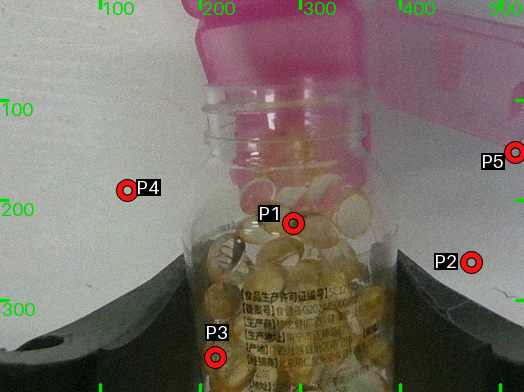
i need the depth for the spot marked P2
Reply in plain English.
Estimated at 212 mm.
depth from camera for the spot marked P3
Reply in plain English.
I'd say 109 mm.
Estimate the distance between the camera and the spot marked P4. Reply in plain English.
180 mm, roughly.
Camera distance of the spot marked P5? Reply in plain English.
Somewhere near 164 mm.
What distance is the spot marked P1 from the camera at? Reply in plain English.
Its depth is about 101 mm.
